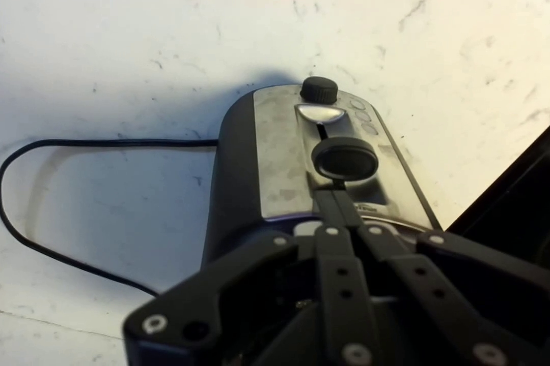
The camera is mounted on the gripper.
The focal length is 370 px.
Q1. Ignore everything else; how wide is the black knob located at (320, 87)? Round it.
A1. 3 cm

Q2. What's the camera depth reading for the black knob located at (320, 87)? Round it.
A2. 28 cm

